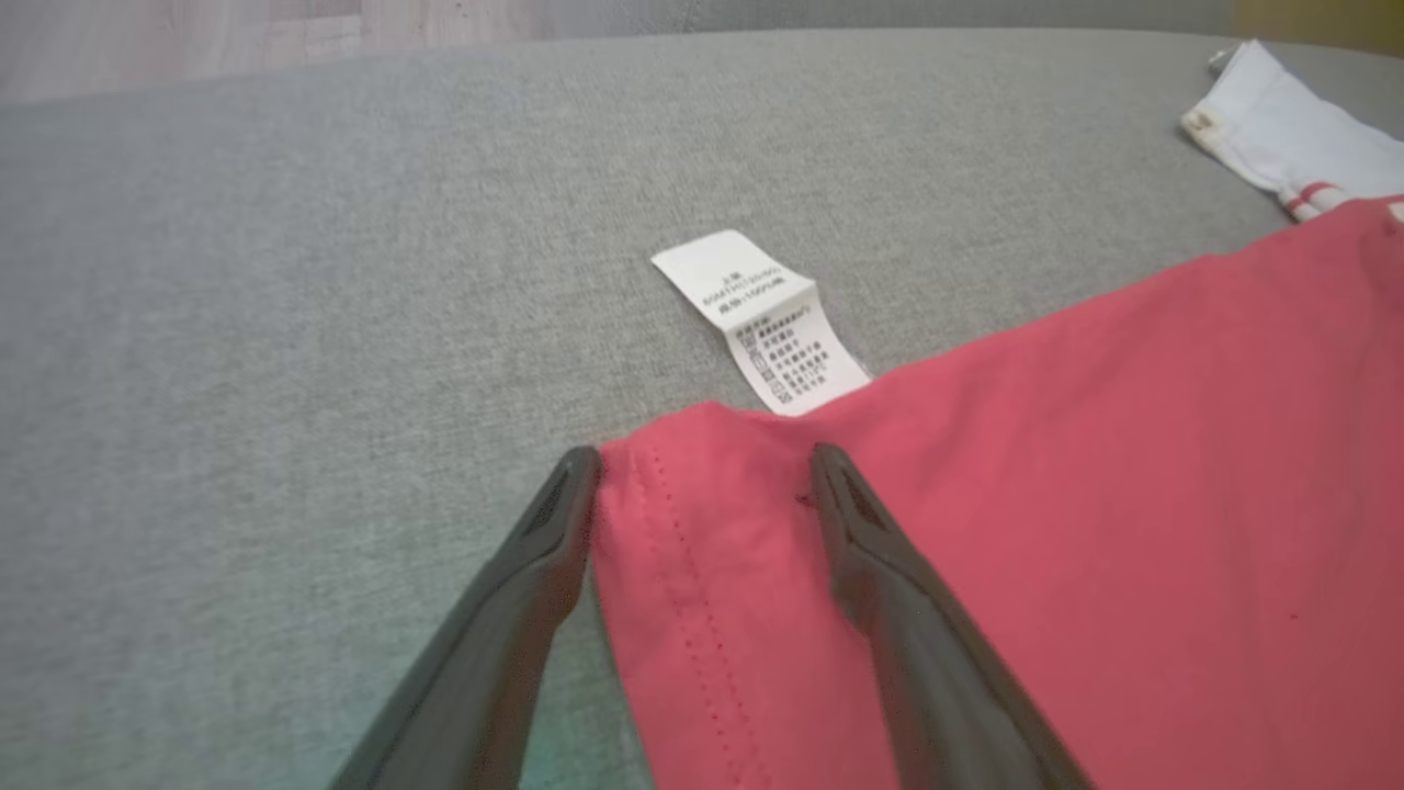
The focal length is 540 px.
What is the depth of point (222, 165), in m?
0.148
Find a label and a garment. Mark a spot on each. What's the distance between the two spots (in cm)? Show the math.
Label: at (753, 297), depth ≈ 13.6 cm
Garment: at (1133, 462), depth ≈ 12.4 cm
Difference across the image ≈ 9.8 cm
Depth difference = 13.6 - 12.4 = 1.2 cm
Straight-line distance = √(difference across the image² + depth difference²) = √(9.8² + 1.2²) = 9.9 cm
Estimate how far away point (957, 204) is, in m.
0.166
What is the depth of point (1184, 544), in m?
0.115
